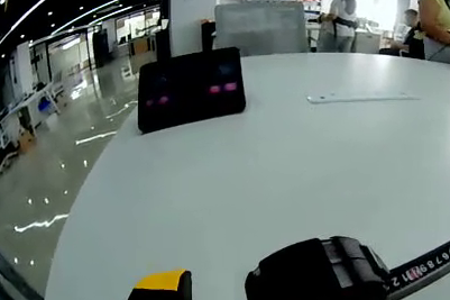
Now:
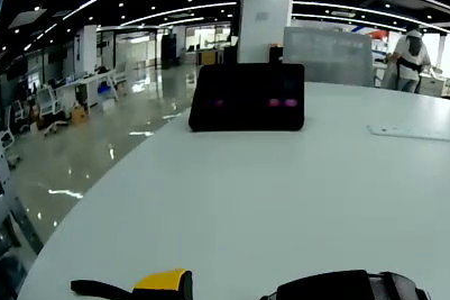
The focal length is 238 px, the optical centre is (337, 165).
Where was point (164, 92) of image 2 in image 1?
[102, 92]
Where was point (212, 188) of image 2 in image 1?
[177, 188]
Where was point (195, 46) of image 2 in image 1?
[127, 37]
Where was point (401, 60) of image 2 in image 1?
[337, 19]
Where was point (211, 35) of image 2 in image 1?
[141, 22]
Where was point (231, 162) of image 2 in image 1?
[188, 157]
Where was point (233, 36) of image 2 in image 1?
[164, 19]
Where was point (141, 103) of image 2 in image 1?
[83, 109]
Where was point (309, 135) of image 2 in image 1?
[254, 115]
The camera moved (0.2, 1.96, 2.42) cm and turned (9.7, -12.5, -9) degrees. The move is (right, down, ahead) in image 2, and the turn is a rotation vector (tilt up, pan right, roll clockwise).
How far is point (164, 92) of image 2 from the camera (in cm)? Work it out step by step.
Same point in image 1: (102, 92)
Lens distortion: too large to triangulate
Estimated depth ≈ 371.5 cm
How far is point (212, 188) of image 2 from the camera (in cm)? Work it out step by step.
Same point in image 1: (177, 188)
Lens distortion: too large to triangulate
Estimated depth ≈ 26.7 cm
